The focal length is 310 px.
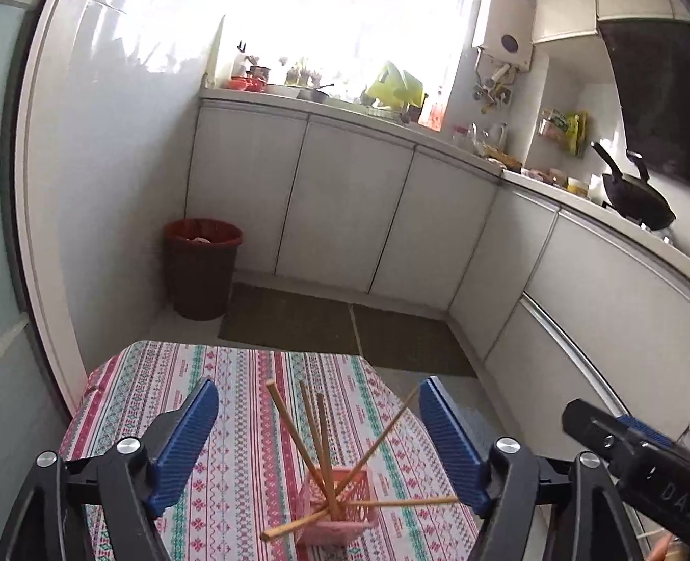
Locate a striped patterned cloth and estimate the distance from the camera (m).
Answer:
[229,428], 0.413 m

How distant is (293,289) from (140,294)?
0.646 meters

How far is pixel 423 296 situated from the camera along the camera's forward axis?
1401mm

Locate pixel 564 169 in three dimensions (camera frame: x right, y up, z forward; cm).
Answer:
(120.4, 62.1, 132.7)

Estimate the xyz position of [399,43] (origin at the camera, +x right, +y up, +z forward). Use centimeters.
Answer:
(34.3, 136.5, 140.8)

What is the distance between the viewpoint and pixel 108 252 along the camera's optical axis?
0.582 m

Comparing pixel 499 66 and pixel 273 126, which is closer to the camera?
pixel 273 126

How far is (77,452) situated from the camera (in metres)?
0.263

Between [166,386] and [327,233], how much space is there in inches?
34.84

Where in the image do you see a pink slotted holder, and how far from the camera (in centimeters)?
[339,509], 27.0 centimeters

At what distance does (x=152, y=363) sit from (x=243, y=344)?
52.1cm

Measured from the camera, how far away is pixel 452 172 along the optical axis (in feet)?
3.753

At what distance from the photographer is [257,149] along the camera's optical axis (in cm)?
103.3

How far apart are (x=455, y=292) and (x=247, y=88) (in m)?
1.249

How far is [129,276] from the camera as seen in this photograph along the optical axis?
72.0 centimetres

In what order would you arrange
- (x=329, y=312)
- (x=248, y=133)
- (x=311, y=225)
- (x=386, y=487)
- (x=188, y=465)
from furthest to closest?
(x=329, y=312), (x=311, y=225), (x=248, y=133), (x=386, y=487), (x=188, y=465)

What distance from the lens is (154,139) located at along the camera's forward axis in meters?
0.681

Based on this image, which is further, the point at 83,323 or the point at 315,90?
the point at 315,90

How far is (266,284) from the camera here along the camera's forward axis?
4.251ft

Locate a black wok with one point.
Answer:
[637, 193]
